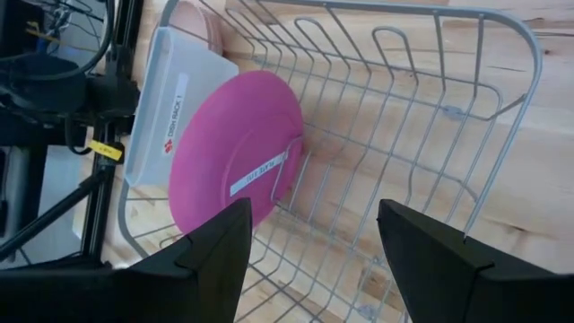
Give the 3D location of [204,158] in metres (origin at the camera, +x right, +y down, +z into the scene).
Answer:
(-0.072, -0.004, 0.241)

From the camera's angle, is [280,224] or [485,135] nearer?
[485,135]

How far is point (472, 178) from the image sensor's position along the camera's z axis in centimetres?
28.5

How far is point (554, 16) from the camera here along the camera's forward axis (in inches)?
9.94

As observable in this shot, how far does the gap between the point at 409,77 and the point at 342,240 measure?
0.21m

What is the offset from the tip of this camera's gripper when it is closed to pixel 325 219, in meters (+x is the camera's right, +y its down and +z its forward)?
(0.033, 0.054, 0.266)

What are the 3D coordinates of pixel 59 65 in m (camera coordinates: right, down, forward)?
(-0.260, -0.109, 0.322)

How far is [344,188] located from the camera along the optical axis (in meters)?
0.36

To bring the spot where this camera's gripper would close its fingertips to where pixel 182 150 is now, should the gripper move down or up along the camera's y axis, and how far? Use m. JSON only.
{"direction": "up", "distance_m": 0.029}

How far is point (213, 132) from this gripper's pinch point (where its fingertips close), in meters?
0.16

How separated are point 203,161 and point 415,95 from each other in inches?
9.24

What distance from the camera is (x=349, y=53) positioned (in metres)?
0.36

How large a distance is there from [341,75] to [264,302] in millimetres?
336

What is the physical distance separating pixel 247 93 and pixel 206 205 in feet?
0.34

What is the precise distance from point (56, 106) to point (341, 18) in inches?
13.96

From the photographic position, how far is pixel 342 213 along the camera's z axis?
1.188 ft

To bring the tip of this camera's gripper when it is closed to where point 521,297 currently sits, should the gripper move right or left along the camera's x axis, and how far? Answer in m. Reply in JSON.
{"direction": "right", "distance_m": 0.028}

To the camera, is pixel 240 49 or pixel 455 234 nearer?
pixel 455 234

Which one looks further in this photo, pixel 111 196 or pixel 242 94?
pixel 111 196

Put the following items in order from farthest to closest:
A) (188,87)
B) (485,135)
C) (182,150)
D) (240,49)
(240,49), (188,87), (485,135), (182,150)

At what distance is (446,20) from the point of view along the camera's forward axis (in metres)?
0.30

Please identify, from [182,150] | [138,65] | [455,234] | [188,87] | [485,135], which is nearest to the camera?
[455,234]

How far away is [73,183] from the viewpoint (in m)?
0.83

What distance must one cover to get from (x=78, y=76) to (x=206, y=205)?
9.40 inches

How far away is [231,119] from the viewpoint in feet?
0.82

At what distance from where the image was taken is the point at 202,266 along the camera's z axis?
0.06m

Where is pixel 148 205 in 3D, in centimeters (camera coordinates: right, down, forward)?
(-30.1, 8.8, 61.0)
